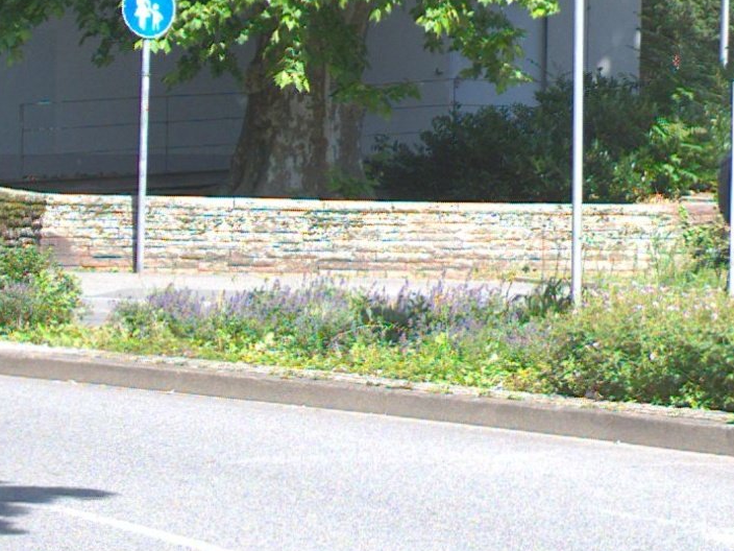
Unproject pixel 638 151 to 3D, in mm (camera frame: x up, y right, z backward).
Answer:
(1471, 3263, -42938)

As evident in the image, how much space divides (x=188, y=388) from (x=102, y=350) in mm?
1264

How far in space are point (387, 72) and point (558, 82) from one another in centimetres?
689

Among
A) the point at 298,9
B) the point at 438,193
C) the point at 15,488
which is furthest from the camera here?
the point at 438,193

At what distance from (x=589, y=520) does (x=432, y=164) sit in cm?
2969

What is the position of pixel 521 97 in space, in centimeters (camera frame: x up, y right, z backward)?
(240, 210, -4848)

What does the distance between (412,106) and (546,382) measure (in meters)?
20.8

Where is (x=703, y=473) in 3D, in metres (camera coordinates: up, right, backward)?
(-0.96, 1.64, -17.43)

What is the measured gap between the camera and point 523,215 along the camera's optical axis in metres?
37.0

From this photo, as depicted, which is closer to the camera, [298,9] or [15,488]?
[15,488]

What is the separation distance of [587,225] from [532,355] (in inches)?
603

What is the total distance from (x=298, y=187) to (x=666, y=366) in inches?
927

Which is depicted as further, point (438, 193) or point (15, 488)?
point (438, 193)

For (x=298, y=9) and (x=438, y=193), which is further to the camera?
(x=438, y=193)

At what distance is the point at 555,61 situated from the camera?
4848 cm

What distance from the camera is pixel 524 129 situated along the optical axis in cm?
4290

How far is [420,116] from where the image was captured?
159ft

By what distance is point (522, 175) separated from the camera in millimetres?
43216

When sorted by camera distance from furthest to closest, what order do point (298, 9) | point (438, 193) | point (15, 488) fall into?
point (438, 193)
point (298, 9)
point (15, 488)

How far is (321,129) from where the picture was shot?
142 ft

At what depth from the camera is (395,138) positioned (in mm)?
48298

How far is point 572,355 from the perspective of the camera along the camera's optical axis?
20505mm

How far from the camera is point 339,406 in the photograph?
21264 mm
